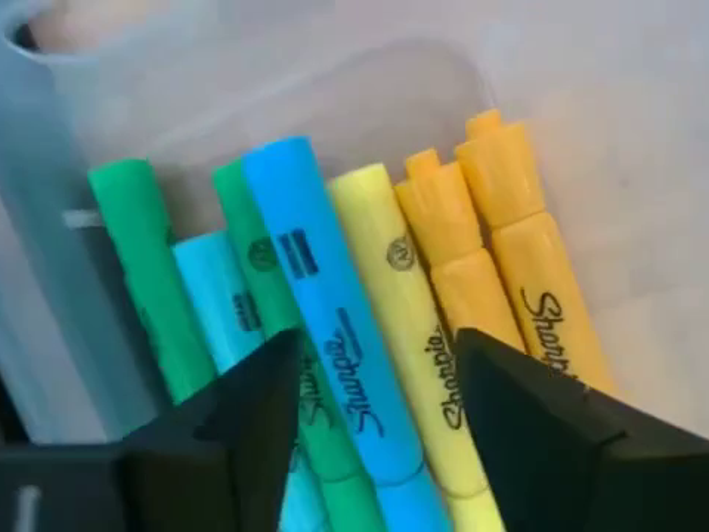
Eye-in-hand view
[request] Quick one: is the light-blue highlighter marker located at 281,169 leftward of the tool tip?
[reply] Yep.
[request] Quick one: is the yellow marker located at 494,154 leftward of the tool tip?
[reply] Nope.
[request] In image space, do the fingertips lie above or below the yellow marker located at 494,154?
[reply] Below.
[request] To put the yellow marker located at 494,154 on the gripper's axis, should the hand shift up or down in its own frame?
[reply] Up.
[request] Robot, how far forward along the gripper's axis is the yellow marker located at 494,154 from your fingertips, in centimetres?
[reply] 2.8 centimetres.
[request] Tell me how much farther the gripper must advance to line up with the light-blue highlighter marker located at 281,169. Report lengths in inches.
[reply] 0.7 inches.
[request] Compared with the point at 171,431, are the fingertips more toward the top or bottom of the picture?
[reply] Top.
